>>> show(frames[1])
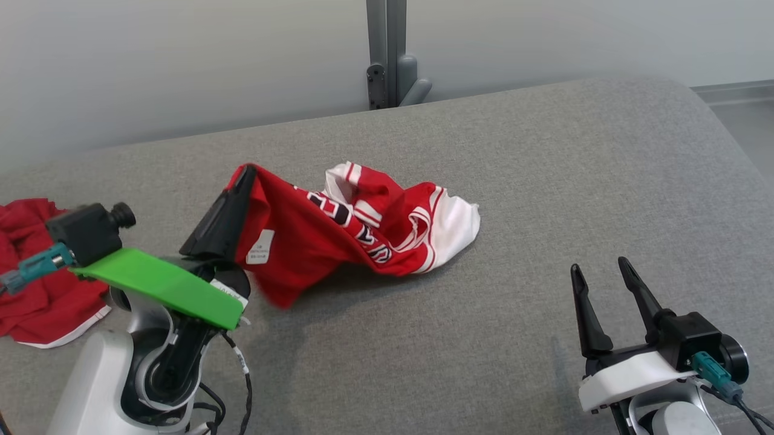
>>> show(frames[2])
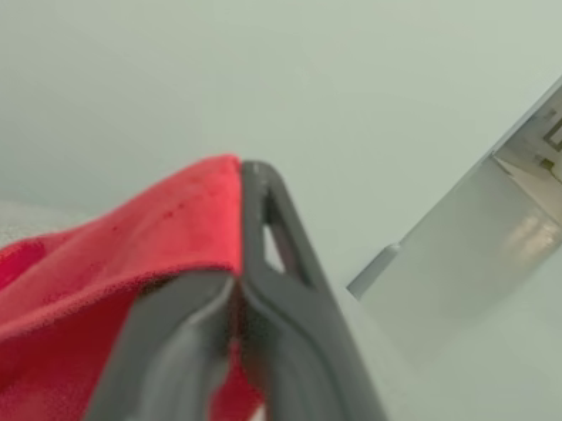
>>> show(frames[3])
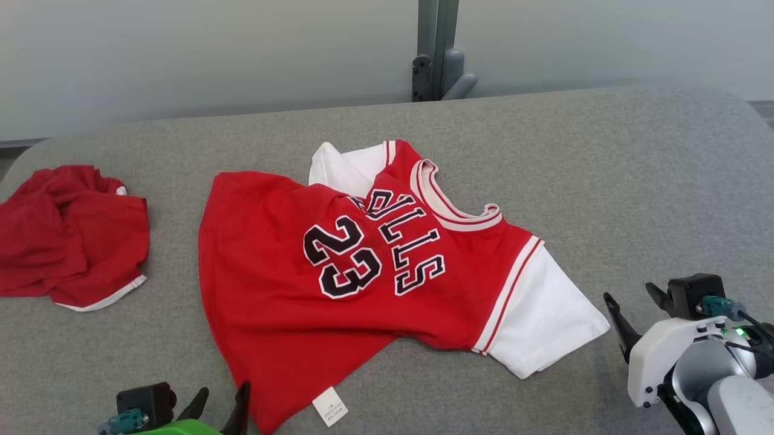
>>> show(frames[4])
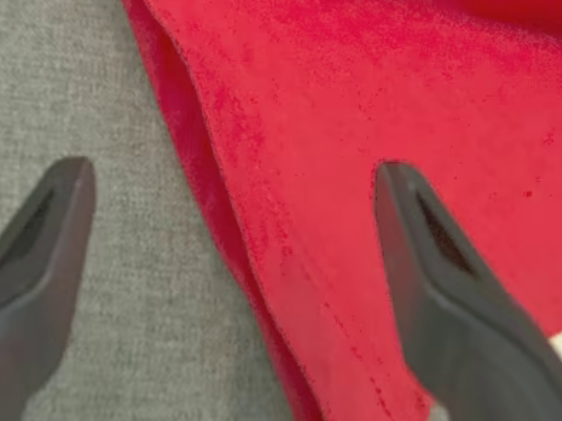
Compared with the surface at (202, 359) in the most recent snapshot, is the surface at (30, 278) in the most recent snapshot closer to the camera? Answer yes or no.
Yes.
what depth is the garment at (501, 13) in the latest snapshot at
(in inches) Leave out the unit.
6.8
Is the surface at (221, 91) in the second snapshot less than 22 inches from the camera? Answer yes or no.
No.
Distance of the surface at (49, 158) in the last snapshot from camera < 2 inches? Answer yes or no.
No.
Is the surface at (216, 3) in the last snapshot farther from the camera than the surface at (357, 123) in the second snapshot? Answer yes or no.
No.
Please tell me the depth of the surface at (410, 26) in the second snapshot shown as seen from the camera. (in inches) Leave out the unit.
40.0
